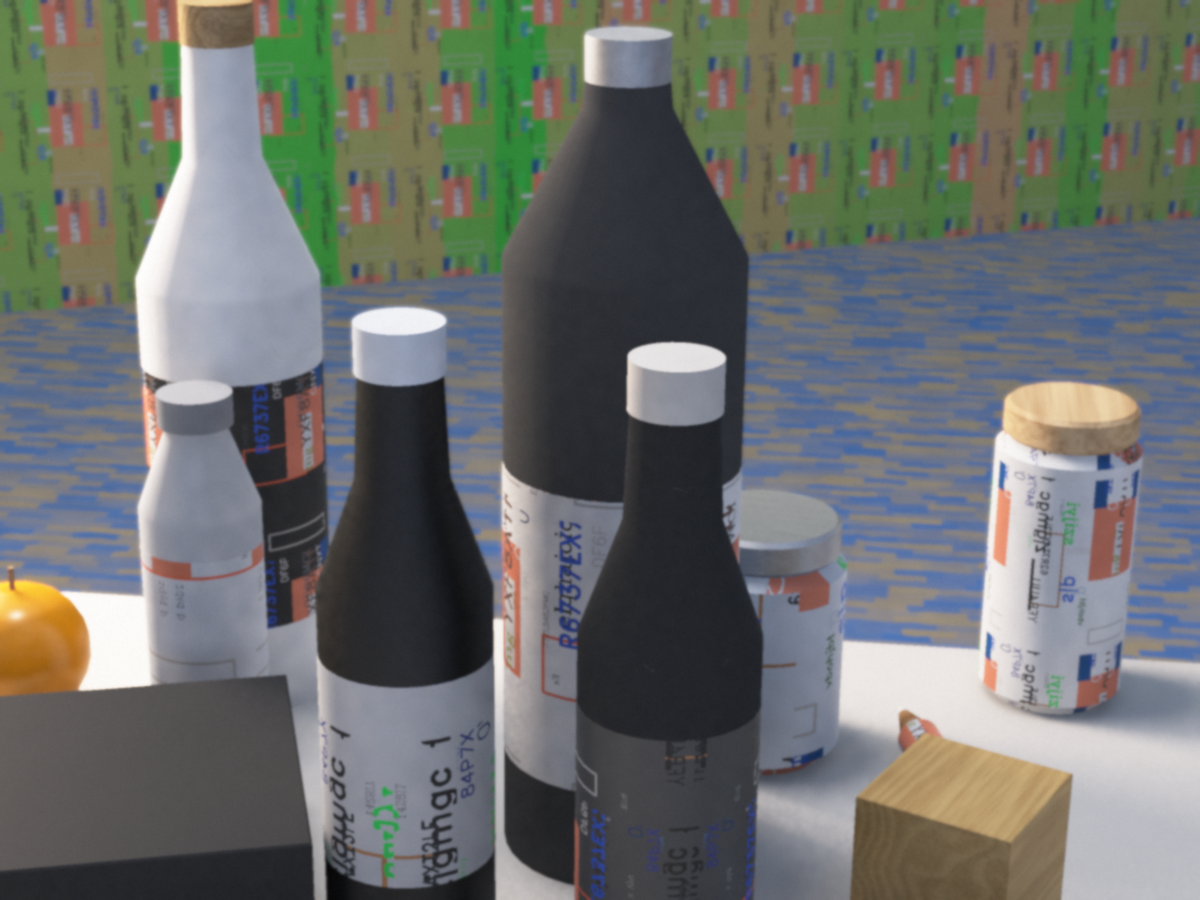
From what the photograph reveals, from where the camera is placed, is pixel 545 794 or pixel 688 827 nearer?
pixel 688 827

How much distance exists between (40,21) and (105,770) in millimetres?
3066

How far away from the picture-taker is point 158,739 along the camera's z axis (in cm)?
80.9

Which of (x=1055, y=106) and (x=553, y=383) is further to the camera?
(x=1055, y=106)

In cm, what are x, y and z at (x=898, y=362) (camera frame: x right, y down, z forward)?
(48.5, -14.2, 356.8)

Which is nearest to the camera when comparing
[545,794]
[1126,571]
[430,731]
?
[430,731]

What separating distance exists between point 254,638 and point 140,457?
7.462ft

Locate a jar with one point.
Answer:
(1060, 547)

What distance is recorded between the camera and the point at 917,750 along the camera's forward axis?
80.2 cm

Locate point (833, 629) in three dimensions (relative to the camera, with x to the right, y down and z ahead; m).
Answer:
(0.095, 0.073, 0.891)

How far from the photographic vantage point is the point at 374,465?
2.325ft

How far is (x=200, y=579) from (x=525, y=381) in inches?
7.25

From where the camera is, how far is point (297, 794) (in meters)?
0.771

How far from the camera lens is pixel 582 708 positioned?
2.303ft

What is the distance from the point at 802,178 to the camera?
4.198m

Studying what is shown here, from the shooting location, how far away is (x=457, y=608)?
71.6 cm

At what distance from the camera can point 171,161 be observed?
3.790 metres

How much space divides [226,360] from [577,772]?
0.271 meters
